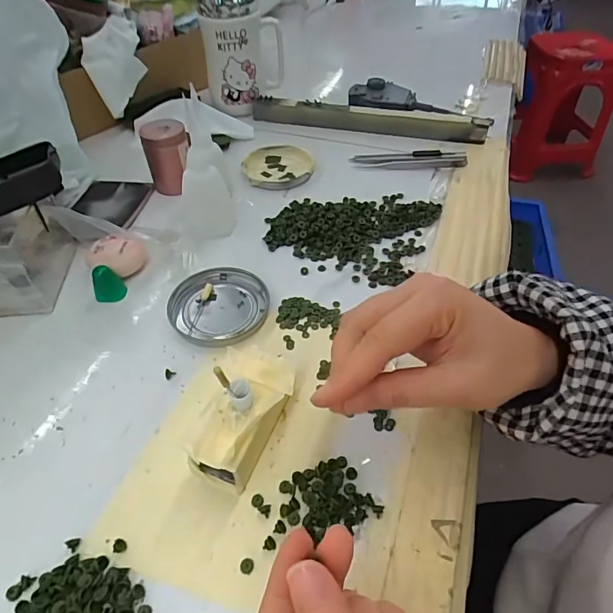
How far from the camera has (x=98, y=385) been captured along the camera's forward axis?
1.029 ft

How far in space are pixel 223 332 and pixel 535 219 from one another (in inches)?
39.83

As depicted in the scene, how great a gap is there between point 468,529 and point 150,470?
0.191 metres

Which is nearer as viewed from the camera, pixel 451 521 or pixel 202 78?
pixel 451 521

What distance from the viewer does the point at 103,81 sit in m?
0.531

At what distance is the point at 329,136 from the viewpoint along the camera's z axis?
562mm

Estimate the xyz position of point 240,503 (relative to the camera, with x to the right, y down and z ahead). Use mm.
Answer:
(-39, 115, 256)

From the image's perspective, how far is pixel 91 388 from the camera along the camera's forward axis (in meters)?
0.312

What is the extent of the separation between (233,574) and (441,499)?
123 millimetres

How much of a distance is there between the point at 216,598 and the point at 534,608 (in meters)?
0.229

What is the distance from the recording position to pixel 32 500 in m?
0.259

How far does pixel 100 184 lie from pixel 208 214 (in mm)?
165

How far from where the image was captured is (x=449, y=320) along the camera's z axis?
0.215 meters

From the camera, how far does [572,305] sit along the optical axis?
278 millimetres

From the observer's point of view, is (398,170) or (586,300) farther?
(398,170)

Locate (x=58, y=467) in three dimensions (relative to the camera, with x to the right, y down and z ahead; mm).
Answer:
(-153, 100, 272)

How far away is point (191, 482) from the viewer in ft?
0.870

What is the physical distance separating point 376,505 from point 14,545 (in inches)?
7.97

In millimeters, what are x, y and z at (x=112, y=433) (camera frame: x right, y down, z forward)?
(-127, 83, 288)

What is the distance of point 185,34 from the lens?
0.578m

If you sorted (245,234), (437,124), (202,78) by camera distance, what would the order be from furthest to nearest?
1. (202,78)
2. (437,124)
3. (245,234)

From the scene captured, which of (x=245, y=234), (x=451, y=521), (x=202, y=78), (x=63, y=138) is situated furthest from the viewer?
(x=202, y=78)

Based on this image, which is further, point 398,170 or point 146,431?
point 398,170
